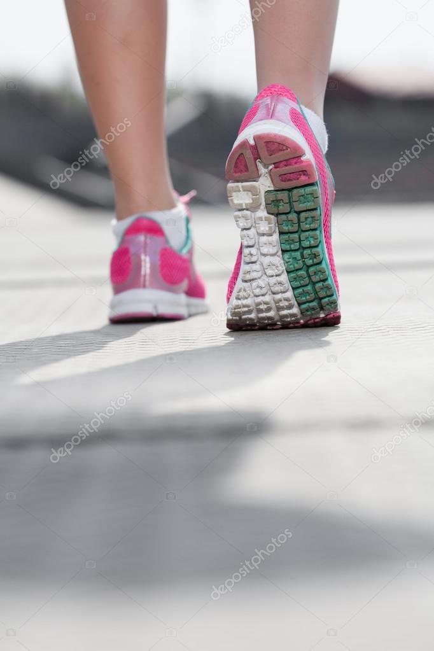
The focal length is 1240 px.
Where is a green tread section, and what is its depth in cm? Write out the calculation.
Location: (304, 248)
Opposite edges: (289, 189), (319, 314)
Apparent size = sqrt((319 - 289)**2 + (314 - 189)**2) = 129 px
Real size ~ 10.6 cm
Depth = focal length * real size / apparent size = 1240 * 10.6 / 129 = 101.9 cm
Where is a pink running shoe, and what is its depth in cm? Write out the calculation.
Location: (280, 220)
Opposite edges: (275, 85), (286, 326)
Apparent size = sqrt((286 - 275)**2 + (326 - 85)**2) = 241 px
Real size ~ 19.9 cm
Depth = focal length * real size / apparent size = 1240 * 19.9 / 241 = 102.4 cm
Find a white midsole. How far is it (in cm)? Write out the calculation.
Location: (155, 304)
Opposite edges: (110, 303), (207, 305)
Apparent size = sqrt((207 - 110)**2 + (305 - 303)**2) = 97 px
Real size ~ 9.4 cm
Depth = focal length * real size / apparent size = 1240 * 9.4 / 97 = 120.2 cm
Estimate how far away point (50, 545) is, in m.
0.647
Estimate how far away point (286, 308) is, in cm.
105.0
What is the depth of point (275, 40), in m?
1.085
